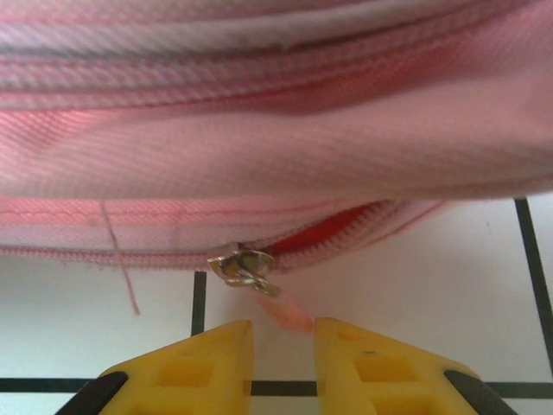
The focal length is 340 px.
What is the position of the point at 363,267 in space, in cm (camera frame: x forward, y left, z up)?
(10.3, -2.6, -1.7)

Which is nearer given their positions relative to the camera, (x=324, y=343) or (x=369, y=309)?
(x=324, y=343)

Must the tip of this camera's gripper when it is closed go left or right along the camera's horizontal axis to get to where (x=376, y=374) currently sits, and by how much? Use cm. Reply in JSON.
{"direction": "right", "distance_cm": 1.9}

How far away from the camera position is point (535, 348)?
9.3 cm

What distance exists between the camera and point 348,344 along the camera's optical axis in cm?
7.3

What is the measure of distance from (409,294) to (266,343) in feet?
0.145

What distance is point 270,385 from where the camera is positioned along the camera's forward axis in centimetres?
9.6

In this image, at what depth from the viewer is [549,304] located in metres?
0.096

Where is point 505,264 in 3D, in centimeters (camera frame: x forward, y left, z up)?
(10.0, -6.8, -1.6)

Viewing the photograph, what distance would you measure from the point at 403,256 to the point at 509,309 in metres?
0.032

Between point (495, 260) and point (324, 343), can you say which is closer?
point (324, 343)

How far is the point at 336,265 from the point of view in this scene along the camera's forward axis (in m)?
0.104

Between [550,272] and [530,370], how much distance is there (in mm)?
28

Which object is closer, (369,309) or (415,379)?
(415,379)

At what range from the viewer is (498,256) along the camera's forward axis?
0.101 metres

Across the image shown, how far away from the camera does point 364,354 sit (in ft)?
0.230

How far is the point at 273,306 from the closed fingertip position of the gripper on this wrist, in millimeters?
11

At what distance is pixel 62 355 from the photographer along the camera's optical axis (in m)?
0.103

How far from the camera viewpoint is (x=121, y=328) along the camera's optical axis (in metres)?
0.104

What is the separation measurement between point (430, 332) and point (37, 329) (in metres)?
0.119

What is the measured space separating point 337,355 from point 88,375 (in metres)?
0.078

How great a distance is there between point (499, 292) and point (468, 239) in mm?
17

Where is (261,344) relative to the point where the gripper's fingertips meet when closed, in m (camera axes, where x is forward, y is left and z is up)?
(0.006, 0.006, -0.005)

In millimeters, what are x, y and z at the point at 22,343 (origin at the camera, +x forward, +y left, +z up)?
(105, 79, -41)
